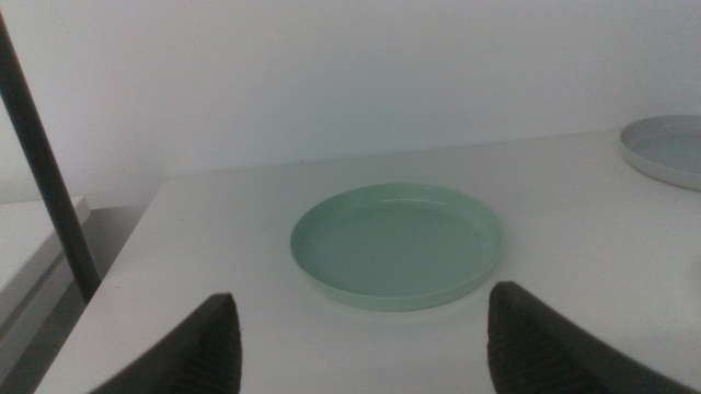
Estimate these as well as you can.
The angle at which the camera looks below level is 26 deg.
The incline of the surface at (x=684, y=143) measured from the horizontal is 1 deg.
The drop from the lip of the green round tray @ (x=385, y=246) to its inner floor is 1.6 centimetres.
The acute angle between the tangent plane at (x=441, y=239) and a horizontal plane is 0 deg.
